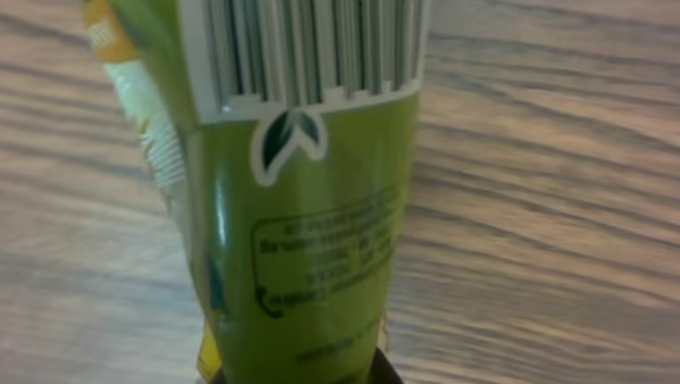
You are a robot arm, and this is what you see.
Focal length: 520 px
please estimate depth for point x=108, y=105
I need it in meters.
0.12 meters
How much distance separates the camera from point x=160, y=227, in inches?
5 inches
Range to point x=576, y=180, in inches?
6 inches
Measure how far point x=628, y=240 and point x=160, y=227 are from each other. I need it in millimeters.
130 millimeters
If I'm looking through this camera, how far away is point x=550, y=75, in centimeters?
13 centimeters
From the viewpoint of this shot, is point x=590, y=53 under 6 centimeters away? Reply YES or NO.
NO
